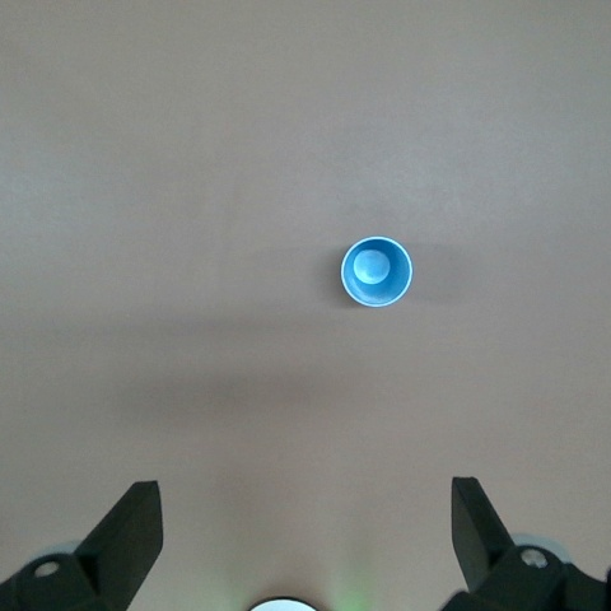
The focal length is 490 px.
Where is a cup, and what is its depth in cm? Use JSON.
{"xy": [374, 273], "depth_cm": 65.3}
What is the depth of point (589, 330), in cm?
66.3
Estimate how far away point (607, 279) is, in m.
0.652
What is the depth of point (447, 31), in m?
0.609
